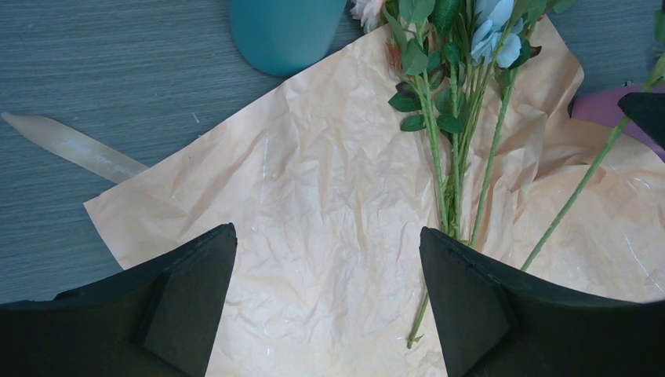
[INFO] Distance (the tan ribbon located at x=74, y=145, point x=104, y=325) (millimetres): 298
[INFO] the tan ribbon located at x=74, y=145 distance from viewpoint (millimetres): 291
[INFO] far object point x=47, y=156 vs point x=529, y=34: point x=529, y=34
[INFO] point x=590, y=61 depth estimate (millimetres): 423
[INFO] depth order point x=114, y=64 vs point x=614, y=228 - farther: point x=614, y=228
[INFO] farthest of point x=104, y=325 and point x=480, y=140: point x=480, y=140
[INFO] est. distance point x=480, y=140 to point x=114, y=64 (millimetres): 378
